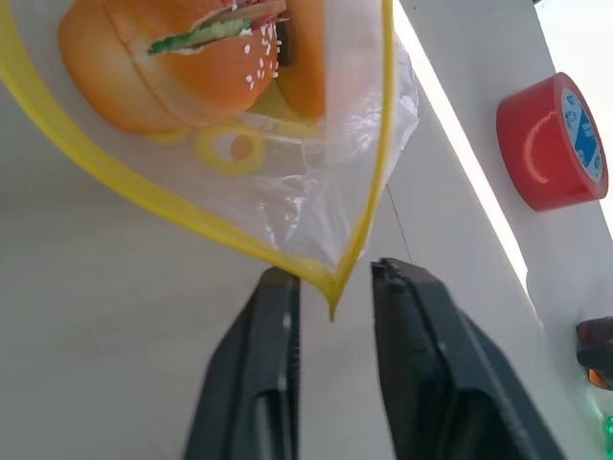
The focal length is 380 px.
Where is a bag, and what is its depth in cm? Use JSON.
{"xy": [292, 200], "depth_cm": 14.3}
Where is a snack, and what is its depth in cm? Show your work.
Pixel: (163, 66)
Endpoints: (66, 67), (275, 67)
Size in the image = 275 - 66 = 209 px
Actual size: about 6.6 cm
Depth = focal length * actual size / size in the image = 380 * 6.6 / 209 = 12.0 cm
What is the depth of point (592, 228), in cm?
43.3
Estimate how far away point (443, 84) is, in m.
0.284
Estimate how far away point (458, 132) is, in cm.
28.3
